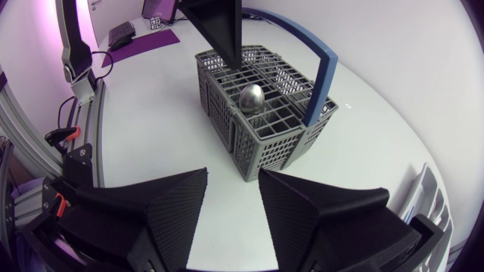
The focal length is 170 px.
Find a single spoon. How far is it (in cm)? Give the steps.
Location: (251, 97)
Opposite edges: (251, 84), (251, 114)
Size in pixels = 114 - 84 = 30 px
Real size: about 3.4 cm
Distance = focal length * real size / size in pixels = 170 * 3.4 / 30 = 19.3 cm
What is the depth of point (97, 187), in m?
0.21
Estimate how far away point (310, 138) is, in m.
0.25
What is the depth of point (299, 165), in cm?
29.1
